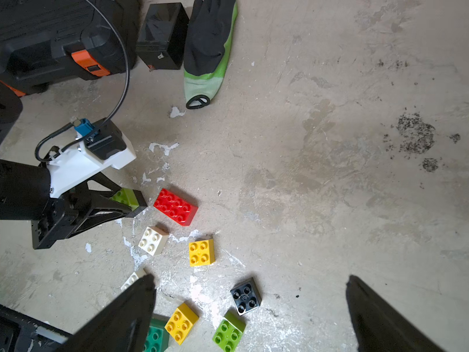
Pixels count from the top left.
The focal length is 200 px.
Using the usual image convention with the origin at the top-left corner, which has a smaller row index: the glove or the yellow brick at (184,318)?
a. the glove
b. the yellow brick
a.
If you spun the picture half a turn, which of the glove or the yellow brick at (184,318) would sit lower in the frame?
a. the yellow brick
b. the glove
b.
